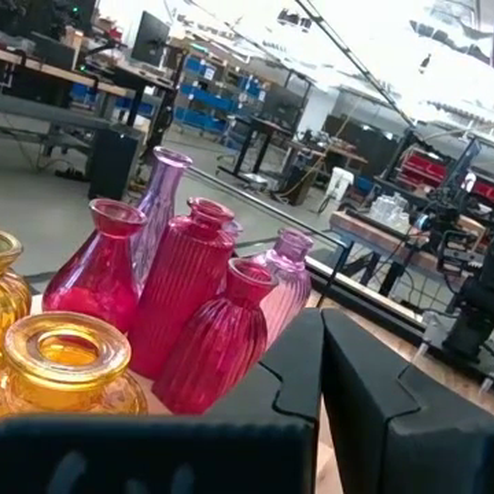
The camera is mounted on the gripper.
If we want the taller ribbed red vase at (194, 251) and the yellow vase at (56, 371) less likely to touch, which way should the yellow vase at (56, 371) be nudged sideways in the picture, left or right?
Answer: Left
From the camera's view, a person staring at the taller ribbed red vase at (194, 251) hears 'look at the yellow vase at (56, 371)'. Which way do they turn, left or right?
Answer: Left
